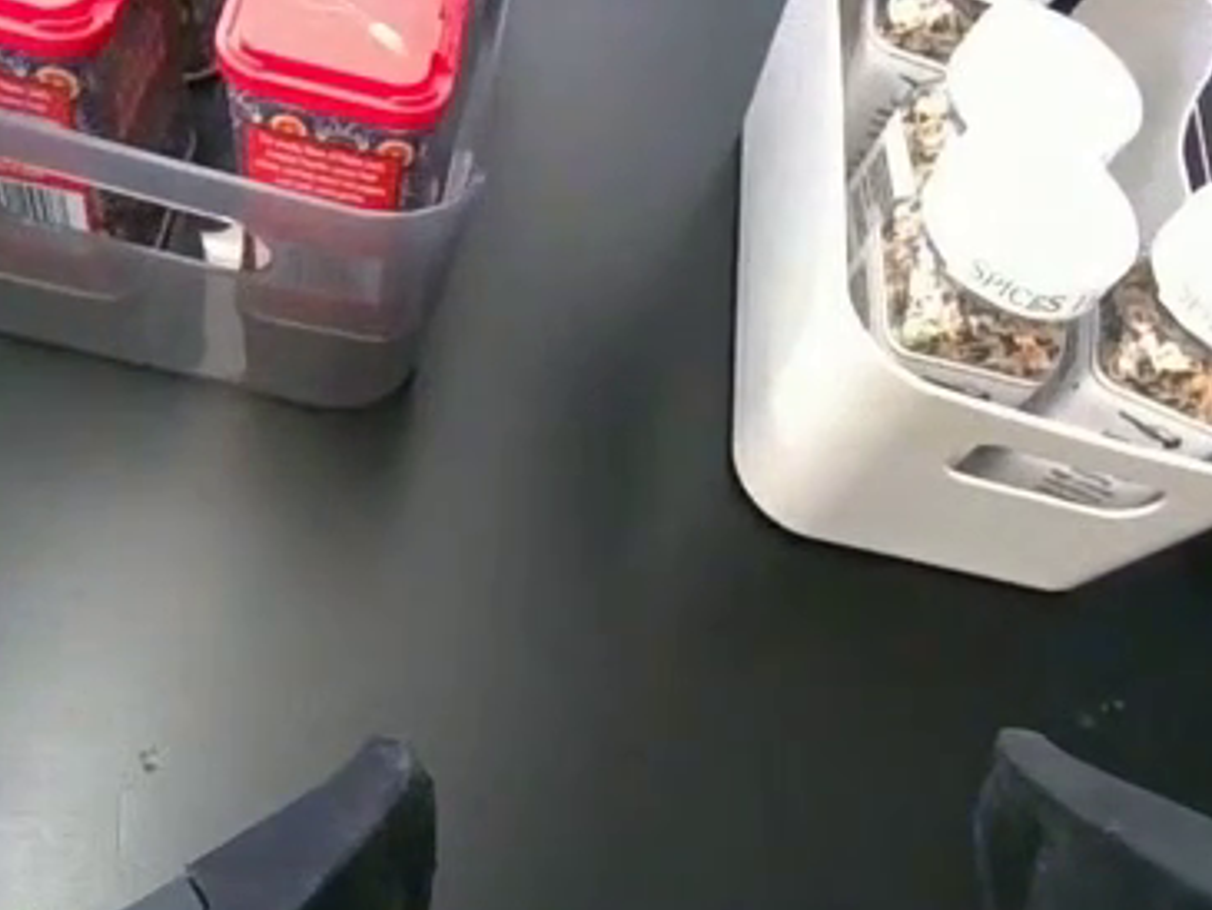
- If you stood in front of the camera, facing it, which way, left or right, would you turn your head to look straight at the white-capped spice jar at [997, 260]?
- Left
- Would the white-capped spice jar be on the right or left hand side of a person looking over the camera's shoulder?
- Right
